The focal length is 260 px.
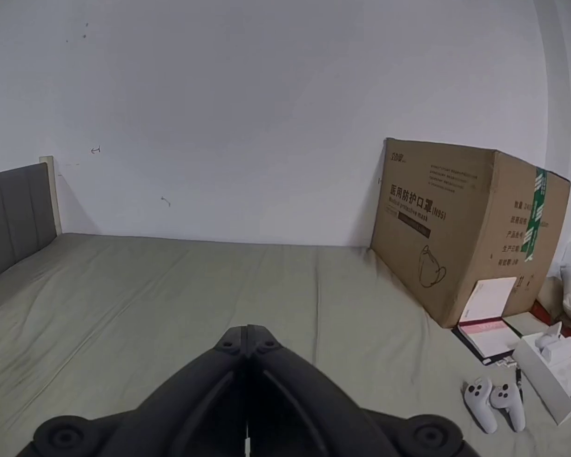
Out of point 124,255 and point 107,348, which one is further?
point 124,255

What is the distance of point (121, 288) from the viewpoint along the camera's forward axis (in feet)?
2.187

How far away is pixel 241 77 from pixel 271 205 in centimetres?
54.0

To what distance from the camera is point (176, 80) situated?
34.51 inches

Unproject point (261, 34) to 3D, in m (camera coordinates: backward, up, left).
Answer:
(-0.859, 0.765, 0.068)

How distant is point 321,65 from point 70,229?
1.374 metres

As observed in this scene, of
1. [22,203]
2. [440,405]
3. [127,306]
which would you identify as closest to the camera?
[440,405]

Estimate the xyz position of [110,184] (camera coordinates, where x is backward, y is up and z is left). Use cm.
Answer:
(-96.9, 19.4, 75.4)

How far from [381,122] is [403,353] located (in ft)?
2.941

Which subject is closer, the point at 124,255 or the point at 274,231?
the point at 124,255

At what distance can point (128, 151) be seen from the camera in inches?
36.95

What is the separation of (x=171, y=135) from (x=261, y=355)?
1060 mm

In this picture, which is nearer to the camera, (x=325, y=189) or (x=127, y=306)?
(x=127, y=306)

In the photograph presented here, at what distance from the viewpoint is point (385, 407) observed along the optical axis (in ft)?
1.347

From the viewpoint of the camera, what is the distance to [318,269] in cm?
94.6

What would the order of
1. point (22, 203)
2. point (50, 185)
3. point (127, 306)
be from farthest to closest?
1. point (50, 185)
2. point (22, 203)
3. point (127, 306)

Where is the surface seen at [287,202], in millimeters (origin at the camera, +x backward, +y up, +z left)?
(-1110, 110, -11)

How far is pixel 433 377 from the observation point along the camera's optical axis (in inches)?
18.82

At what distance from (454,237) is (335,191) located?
1.843 ft

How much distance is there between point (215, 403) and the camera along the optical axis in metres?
0.060

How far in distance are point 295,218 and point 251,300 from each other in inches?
19.95

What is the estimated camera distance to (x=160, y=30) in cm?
78.8

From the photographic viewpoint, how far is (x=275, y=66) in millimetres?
914
